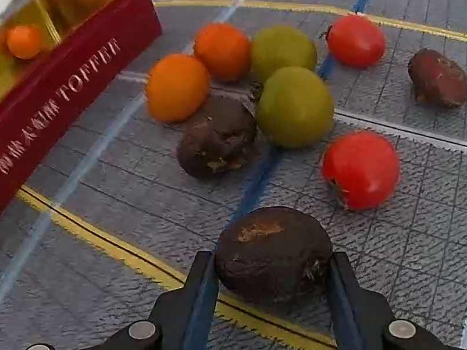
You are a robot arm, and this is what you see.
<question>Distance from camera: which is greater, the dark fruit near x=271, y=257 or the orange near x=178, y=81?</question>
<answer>The orange.</answer>
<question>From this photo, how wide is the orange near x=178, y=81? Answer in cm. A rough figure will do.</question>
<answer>Approximately 3 cm.</answer>
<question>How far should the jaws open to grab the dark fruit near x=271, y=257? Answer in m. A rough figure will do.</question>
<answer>Approximately 0.04 m.</answer>
